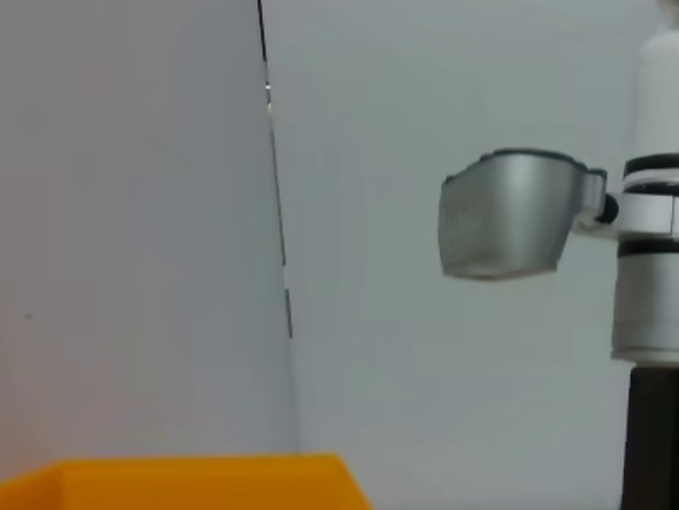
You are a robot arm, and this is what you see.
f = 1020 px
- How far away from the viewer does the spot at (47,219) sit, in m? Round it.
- The spot at (47,219) sits about 0.63 m away.
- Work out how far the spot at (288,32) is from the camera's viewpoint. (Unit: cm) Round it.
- 90 cm.
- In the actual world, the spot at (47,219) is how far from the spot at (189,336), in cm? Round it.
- Approximately 17 cm.
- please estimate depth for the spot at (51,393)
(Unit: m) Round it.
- Around 0.63 m.
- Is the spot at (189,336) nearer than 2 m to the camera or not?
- Yes
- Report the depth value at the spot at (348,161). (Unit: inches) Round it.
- Maybe 35 in.
